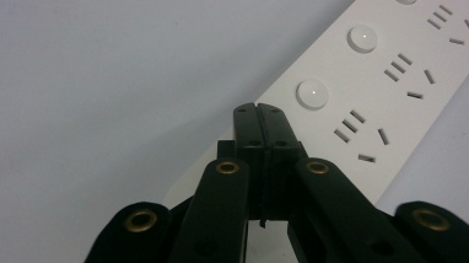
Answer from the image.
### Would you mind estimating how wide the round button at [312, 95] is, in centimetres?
1.5

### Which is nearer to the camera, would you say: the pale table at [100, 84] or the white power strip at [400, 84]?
white power strip

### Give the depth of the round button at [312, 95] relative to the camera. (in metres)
0.121

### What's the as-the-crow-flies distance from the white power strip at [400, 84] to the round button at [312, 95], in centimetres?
4.6

